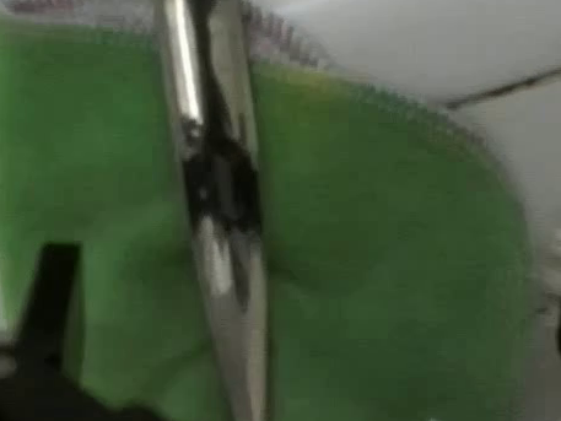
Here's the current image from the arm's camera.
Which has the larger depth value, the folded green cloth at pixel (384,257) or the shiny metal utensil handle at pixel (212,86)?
the folded green cloth
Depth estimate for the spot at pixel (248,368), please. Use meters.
0.186 m
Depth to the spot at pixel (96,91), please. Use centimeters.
16.0 cm
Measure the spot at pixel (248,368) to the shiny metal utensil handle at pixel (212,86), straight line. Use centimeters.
6.0 cm
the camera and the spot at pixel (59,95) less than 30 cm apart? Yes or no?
yes
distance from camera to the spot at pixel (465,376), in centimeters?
19.5 cm
